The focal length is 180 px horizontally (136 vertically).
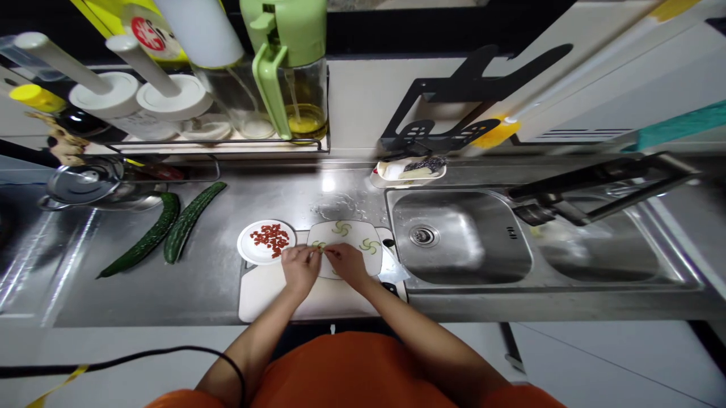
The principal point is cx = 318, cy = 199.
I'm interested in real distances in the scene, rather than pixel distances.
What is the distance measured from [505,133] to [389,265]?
1.449ft

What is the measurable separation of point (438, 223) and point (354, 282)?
1.734 ft

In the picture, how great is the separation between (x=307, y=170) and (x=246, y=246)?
1.110 feet

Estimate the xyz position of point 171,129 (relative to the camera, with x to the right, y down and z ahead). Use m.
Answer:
(-0.215, -0.136, 0.263)

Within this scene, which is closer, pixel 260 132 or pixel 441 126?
pixel 260 132

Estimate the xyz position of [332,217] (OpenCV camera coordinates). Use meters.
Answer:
(0.036, 0.064, 0.507)

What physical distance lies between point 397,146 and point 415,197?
15.11 inches

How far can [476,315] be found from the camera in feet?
1.372

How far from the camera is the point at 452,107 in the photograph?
32.9 cm

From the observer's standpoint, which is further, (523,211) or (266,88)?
(523,211)

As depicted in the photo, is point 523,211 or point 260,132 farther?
point 523,211

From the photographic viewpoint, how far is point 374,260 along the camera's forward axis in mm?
438

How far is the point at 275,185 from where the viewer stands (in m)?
0.556

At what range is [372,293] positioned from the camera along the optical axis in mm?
325

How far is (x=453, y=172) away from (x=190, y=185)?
0.813 metres

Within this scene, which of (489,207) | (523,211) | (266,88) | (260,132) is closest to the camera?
(266,88)

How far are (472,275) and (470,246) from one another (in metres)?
0.128

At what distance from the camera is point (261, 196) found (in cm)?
54.0

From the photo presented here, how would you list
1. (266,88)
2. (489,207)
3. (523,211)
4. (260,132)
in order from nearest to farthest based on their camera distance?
1. (266,88)
2. (260,132)
3. (523,211)
4. (489,207)

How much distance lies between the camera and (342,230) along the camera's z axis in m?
0.471

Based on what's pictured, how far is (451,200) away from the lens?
672 millimetres

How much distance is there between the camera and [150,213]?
0.532m

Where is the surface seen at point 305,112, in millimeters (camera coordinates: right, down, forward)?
(-20, -167, 258)
